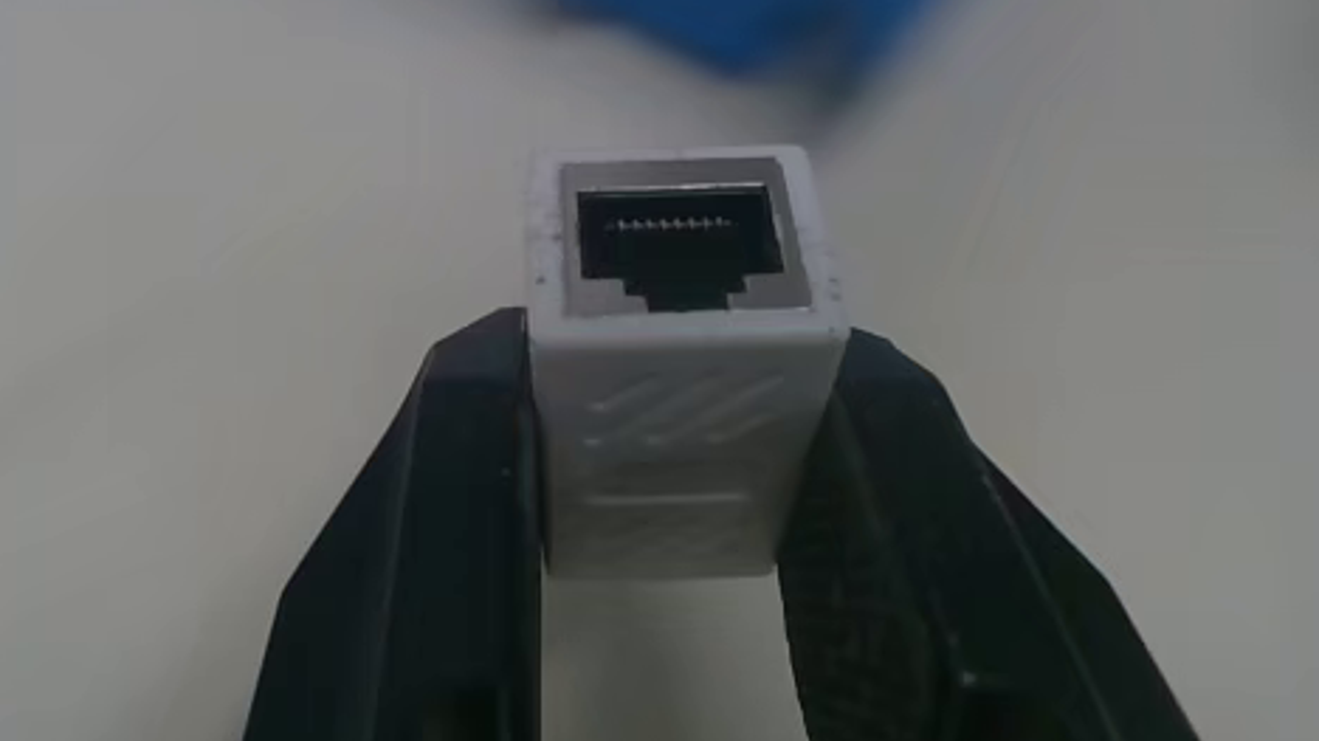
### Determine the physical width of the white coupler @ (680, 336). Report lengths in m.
Around 0.020 m.

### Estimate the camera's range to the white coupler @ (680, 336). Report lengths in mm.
Around 73 mm.

